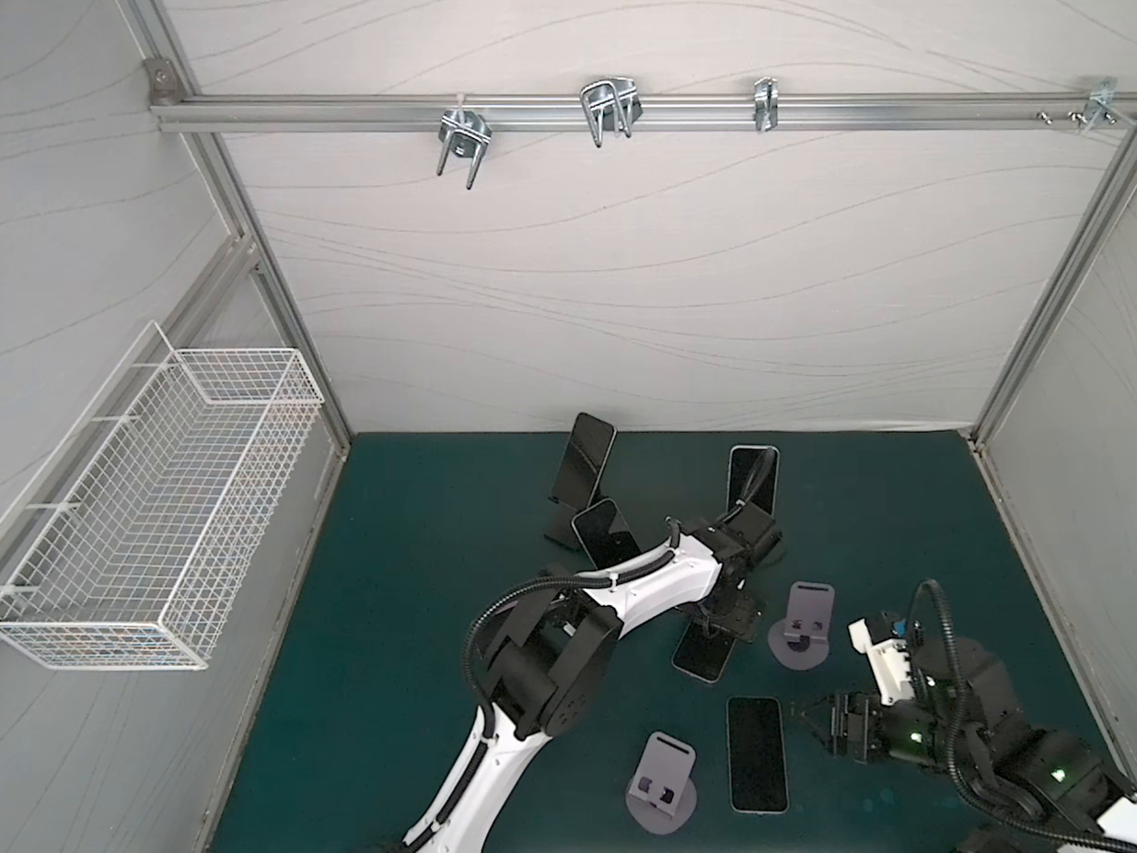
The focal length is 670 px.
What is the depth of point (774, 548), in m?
0.847
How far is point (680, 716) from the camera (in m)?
0.904
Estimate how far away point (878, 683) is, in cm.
68.0
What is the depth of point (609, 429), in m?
1.020
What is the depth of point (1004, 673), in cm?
57.4
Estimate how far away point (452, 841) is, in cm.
62.6
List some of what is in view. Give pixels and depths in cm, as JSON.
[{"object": "teal-edged phone", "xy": [753, 789], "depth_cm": 82.7}, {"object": "purple stand front", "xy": [662, 796], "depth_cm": 78.3}, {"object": "purple stand", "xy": [801, 640], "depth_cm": 91.8}, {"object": "phone on black back stand", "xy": [583, 450], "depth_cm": 138.7}]
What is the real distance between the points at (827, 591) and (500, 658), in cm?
48.5
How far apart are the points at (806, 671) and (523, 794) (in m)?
0.459
